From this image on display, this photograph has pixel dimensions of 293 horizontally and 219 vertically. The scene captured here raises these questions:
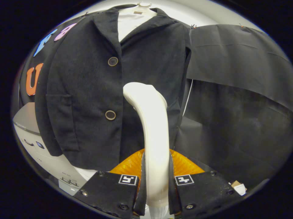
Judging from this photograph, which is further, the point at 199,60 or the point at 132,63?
the point at 199,60

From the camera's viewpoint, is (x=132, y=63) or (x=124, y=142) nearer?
(x=132, y=63)

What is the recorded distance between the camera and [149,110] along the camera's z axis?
12.9cm

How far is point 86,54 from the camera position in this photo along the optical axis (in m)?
0.143

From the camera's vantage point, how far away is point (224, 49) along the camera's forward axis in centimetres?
36.7

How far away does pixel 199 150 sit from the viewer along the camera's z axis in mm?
650

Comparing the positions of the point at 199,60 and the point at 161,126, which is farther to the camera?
the point at 199,60

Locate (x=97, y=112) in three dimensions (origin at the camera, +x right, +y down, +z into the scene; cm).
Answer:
(-10.2, 0.6, 18.4)

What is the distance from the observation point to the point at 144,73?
20.2 cm

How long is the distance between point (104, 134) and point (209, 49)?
85.0 cm

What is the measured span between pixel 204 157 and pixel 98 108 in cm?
82.9

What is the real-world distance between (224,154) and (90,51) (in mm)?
877

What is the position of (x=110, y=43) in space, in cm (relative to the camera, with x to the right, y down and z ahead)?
(-7.8, -15.1, 14.2)

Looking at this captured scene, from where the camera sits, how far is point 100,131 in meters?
0.192

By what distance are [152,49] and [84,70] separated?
0.159 m

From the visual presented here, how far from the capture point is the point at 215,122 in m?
0.547

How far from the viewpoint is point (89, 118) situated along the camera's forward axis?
0.181m
